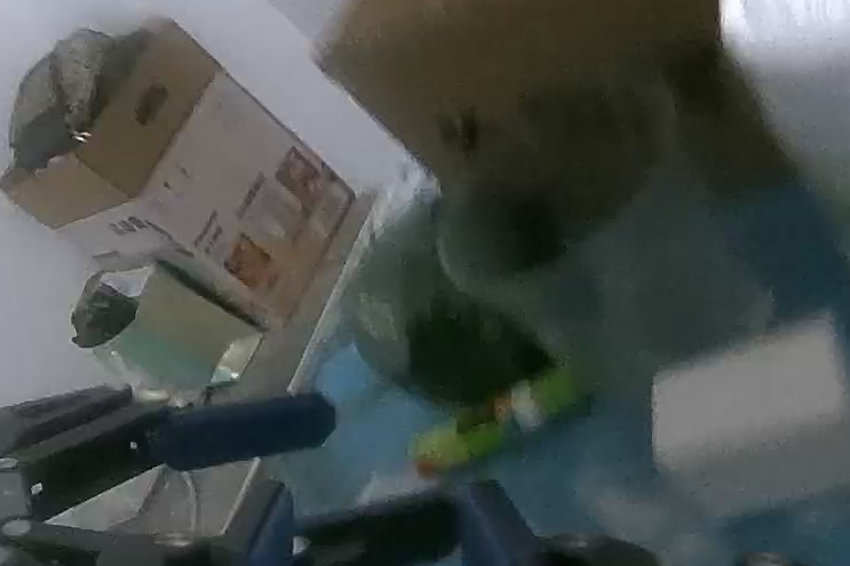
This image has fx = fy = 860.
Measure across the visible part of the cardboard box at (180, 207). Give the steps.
Real size ≈ 40.3 cm
Edge pixels: (128, 264), (269, 114)
Size in pixels = √((269 − 128)² + (264 − 114)²) = 206 px
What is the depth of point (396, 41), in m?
0.27
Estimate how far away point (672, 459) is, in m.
0.20
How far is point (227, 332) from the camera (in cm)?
161.9
